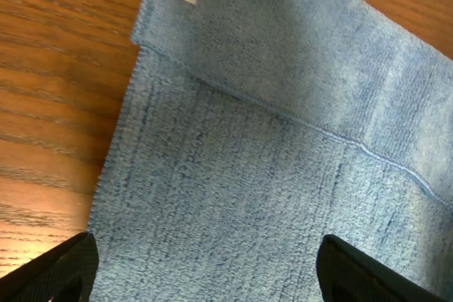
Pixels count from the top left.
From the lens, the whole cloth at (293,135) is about 16.2 centimetres away.
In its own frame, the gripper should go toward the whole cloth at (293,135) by 5.3 centimetres right and 0.9 centimetres up.
